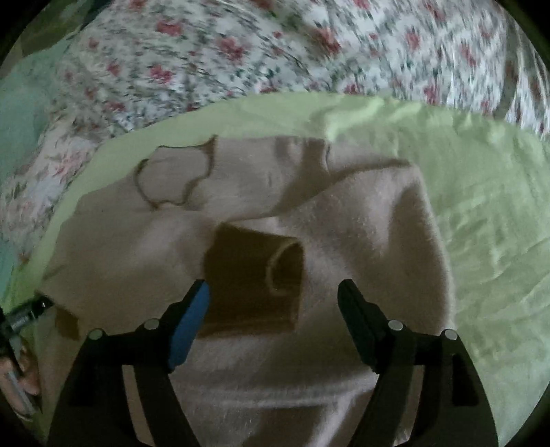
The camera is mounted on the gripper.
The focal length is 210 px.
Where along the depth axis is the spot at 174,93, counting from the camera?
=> 30.8 centimetres.
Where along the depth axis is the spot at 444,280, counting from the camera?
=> 10.1 centimetres.
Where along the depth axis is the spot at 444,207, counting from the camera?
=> 14.6 centimetres.
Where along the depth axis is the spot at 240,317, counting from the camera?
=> 12.7 centimetres.
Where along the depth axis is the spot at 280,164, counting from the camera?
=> 19.8 centimetres.
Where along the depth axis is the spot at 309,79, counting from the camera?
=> 26.6 centimetres.
